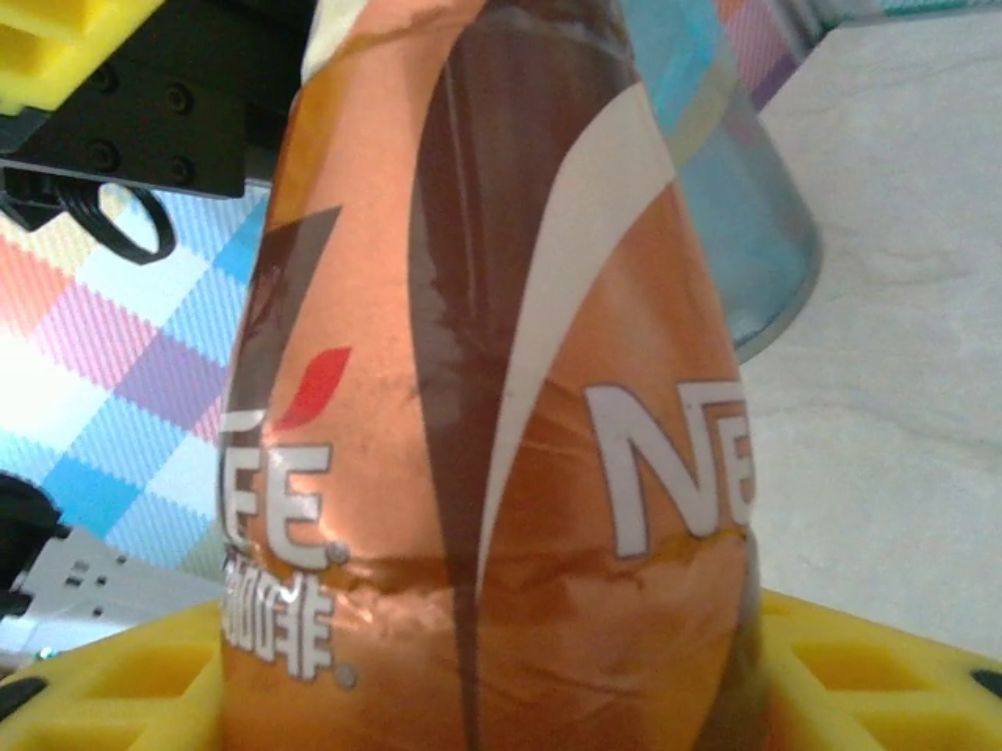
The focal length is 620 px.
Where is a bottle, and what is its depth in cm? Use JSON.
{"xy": [489, 477], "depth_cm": 5.3}
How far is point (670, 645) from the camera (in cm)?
5.5
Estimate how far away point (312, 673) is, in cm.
5.4
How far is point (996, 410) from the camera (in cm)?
35.7
